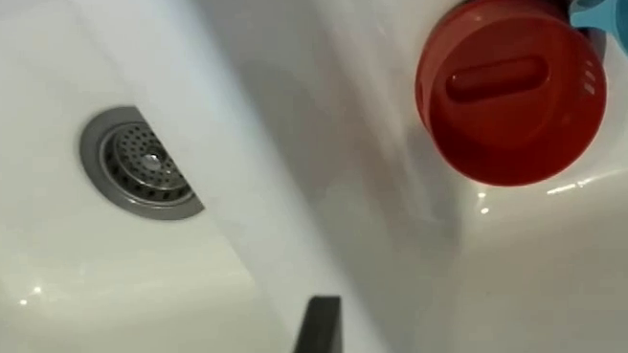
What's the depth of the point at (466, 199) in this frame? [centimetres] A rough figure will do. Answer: Close to 56 cm.
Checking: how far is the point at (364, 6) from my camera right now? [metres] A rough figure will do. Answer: About 0.49 m from the camera.
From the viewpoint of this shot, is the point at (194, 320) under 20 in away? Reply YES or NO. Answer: NO
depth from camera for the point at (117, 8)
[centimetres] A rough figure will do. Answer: Its depth is about 34 cm.
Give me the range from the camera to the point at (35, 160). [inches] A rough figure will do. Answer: I'd estimate 24 in.
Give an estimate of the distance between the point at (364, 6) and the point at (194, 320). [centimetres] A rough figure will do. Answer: Around 33 cm.
